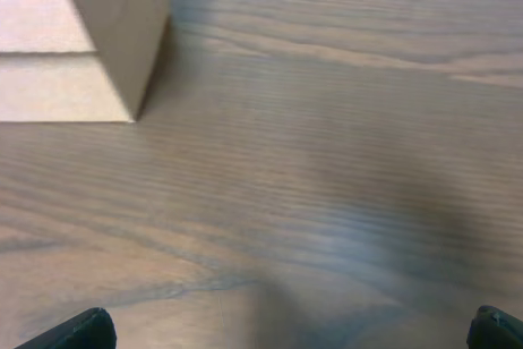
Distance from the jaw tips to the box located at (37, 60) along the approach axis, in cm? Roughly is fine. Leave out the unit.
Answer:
15
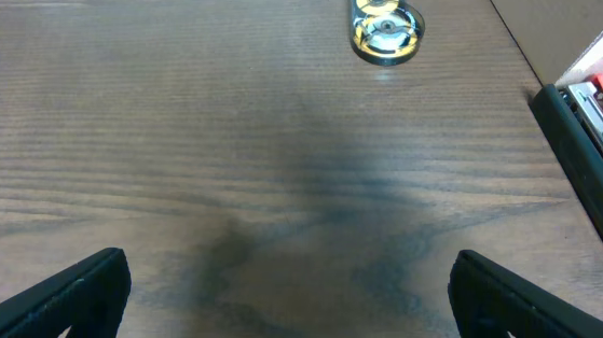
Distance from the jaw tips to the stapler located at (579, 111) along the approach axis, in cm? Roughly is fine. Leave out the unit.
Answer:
10
